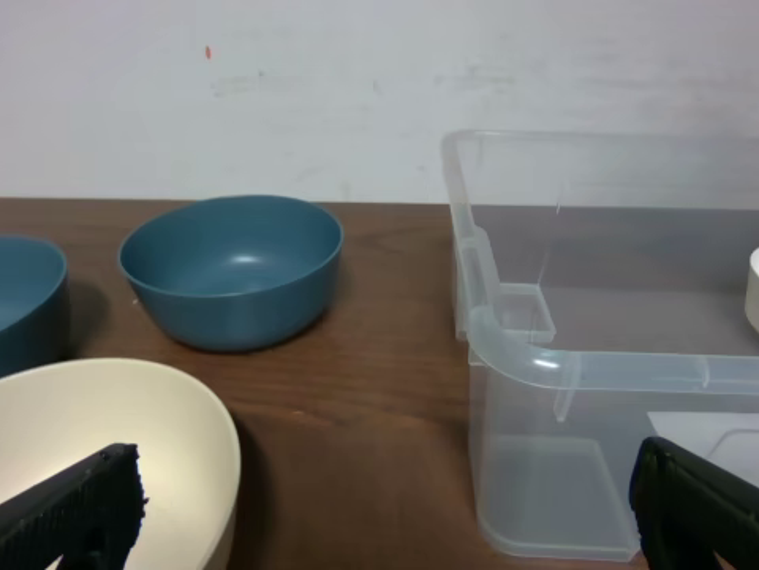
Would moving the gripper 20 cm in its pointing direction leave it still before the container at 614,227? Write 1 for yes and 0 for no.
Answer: 1
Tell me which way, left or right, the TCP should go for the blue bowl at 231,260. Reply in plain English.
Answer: Left, judging by the image.
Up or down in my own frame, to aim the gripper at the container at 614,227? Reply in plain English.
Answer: In the end effector's frame, pointing straight at the container at 614,227 requires the gripper to move down.
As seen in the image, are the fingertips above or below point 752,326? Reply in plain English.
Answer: In the image, the fingertips are below point 752,326.
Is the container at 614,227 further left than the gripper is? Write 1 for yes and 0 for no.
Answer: 0
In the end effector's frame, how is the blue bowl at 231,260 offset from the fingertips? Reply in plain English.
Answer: Move 13.3 cm left, 11.3 cm down and 36.0 cm forward.
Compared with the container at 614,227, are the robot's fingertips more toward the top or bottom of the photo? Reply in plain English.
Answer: The robot's fingertips are nearer the bottom of the photo than the container at 614,227.
